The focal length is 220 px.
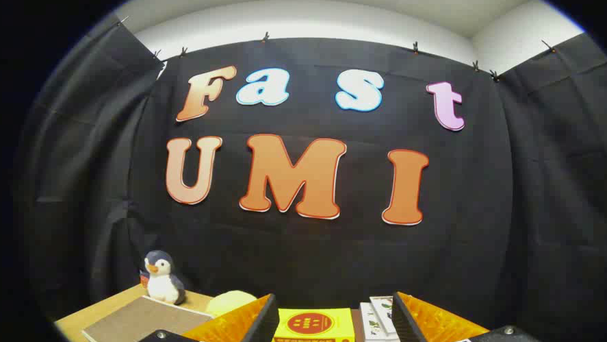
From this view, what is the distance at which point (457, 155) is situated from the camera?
29.27 inches

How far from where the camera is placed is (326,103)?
82.7 centimetres

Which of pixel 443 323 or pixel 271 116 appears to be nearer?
pixel 443 323

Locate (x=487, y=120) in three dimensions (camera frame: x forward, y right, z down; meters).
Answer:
(0.748, 0.809, -0.314)

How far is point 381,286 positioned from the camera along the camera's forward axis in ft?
2.219

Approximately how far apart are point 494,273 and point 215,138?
1.321 metres

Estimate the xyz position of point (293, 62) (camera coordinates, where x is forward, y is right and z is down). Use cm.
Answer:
(90.4, -6.5, -56.6)

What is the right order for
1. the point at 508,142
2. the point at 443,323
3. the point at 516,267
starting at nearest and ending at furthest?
the point at 443,323
the point at 516,267
the point at 508,142

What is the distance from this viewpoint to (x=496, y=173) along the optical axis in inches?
26.75

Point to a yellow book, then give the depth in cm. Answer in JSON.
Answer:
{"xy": [313, 327], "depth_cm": 42.7}

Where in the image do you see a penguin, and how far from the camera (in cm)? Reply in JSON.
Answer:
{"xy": [163, 279], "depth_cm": 52.7}

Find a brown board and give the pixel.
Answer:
[142,323]

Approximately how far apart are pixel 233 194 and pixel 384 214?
55.2cm

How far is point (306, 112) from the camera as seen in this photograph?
2.711 feet

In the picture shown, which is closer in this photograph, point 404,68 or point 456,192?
point 456,192

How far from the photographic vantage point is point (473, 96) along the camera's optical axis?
0.794 meters

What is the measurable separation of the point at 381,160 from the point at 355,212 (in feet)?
0.759

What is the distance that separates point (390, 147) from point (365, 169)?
0.135m

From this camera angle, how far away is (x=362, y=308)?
519 millimetres

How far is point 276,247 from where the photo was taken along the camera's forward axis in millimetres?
748
